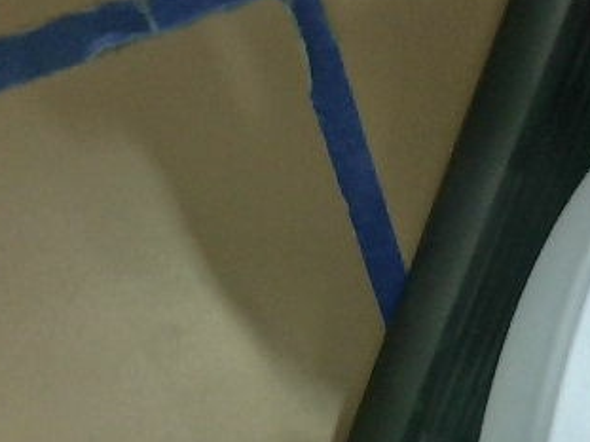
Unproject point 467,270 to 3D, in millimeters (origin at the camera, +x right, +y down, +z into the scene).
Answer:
(42, 12, 211)

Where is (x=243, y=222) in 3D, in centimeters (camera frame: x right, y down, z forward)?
(-1.2, 0.0, 20.7)

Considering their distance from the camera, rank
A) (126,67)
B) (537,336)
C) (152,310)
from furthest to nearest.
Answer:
(152,310) → (126,67) → (537,336)

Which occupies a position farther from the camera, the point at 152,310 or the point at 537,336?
the point at 152,310

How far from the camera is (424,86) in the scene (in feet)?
0.688

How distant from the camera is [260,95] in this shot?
0.650 ft

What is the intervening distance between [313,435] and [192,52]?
0.107m

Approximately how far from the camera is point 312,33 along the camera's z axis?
19.7 cm

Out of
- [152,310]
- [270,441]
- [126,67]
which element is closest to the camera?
[126,67]

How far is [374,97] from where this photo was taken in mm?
207

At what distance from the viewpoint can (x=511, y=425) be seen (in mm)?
129

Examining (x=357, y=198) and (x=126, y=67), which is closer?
(x=126, y=67)

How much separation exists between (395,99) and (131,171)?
63 millimetres

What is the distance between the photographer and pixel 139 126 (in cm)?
19.2

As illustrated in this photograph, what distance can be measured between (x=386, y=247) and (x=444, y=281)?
0.018 metres

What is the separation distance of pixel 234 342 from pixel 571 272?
10.5cm

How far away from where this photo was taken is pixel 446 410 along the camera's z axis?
0.729ft

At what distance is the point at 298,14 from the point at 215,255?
0.058m

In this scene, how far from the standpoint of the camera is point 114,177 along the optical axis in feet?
0.637

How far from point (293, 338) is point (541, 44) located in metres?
0.094

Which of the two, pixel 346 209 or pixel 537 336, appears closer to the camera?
pixel 537 336

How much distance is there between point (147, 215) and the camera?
19.9 cm

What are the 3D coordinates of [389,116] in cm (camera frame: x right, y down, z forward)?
(2.3, -2.5, 21.0)
